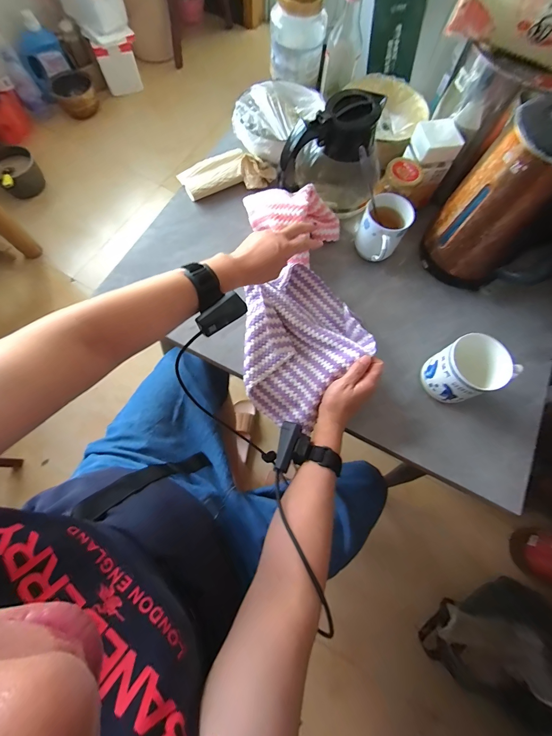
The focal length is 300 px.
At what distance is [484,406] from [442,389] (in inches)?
4.09

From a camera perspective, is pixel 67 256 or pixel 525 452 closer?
pixel 525 452

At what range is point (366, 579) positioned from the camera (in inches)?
43.07

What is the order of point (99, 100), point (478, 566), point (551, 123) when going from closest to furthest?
point (551, 123), point (478, 566), point (99, 100)

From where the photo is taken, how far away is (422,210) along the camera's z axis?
62.2 cm

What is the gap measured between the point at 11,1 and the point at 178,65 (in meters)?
0.744

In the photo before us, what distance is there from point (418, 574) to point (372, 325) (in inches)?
36.72

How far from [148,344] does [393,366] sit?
397 millimetres

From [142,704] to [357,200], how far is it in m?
0.698

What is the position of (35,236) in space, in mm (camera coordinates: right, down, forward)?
(-994, -541, 1250)

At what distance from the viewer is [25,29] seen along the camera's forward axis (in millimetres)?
1261

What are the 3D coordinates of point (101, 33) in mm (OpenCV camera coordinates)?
(-771, -1479, 1339)

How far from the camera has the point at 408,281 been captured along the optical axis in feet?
1.887

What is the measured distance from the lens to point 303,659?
27.6 cm

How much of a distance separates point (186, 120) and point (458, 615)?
7.108ft

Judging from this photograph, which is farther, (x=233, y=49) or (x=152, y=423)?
(x=233, y=49)

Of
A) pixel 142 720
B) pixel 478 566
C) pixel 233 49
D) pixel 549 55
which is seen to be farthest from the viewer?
pixel 233 49

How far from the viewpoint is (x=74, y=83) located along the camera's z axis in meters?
1.396

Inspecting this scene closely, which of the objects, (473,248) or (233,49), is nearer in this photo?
(473,248)

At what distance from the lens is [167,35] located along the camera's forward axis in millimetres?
1550

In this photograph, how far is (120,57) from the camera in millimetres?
1393

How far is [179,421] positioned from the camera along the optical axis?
0.587 metres

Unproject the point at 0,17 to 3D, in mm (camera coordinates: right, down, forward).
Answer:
(-1094, -1391, 1200)
